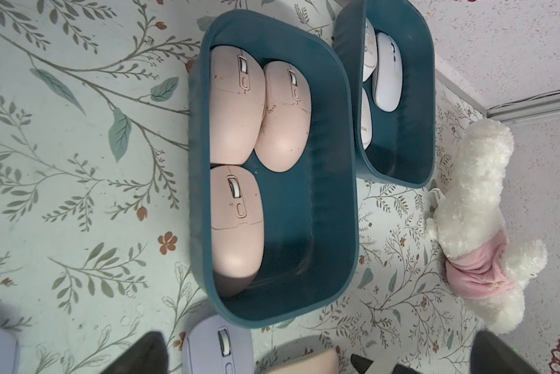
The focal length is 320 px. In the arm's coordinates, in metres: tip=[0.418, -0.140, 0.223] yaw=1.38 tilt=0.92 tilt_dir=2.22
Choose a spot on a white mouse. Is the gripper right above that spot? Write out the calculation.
White mouse: at (388, 75)
Spot straight below the gripper: (143, 270)
Error right in the image ≈ 0.303 m
Error up in the image ≈ 0.236 m
Image right, in the arm's axes = (cos(yaw), sin(yaw)) = (cos(1.38), sin(1.38)) = (0.190, 0.982)
Image up, in the arm's axes = (-sin(yaw), cos(yaw)) = (-0.982, 0.190)
Move = error right × image right + error up × image up = 0.303 × (0.190, 0.982) + 0.236 × (-0.982, 0.190) = (-0.174, 0.342) m
New position = tip + move = (0.418, -0.140) + (-0.174, 0.342) = (0.244, 0.202) m
Length of the move = √((-0.174)² + 0.342²) = 0.384 m
Lined up (within 0.02 m)? 0.384 ≥ 0.02, so no
